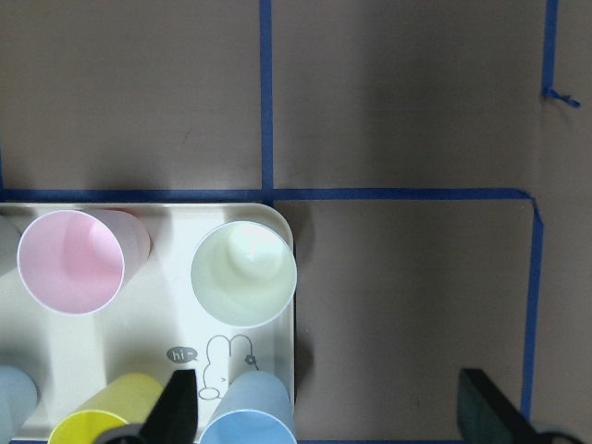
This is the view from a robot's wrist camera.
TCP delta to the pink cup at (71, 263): 19.9 cm to the left, 0.4 cm up, 19.0 cm forward.
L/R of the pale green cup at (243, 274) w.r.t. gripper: Left.
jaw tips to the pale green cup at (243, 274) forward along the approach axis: 22.7 cm.
